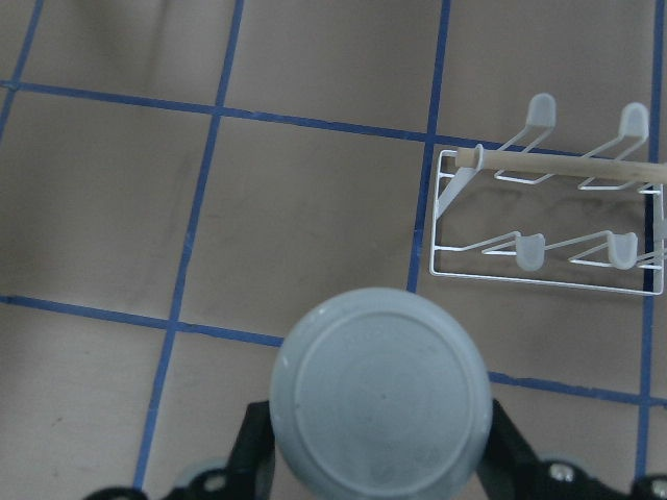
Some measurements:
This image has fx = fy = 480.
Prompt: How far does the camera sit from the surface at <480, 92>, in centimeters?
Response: About 53.0 centimeters from the camera.

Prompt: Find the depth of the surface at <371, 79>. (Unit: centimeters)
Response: Looks like 53.8 centimeters.

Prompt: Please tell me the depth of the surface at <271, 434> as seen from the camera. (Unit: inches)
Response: The camera is 5.9 inches from the surface at <271, 434>.

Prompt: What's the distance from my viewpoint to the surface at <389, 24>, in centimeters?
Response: Roughly 54.8 centimeters from the viewpoint.

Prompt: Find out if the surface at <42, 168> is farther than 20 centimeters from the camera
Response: yes

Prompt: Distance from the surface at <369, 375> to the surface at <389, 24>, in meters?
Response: Estimated: 0.505 meters.

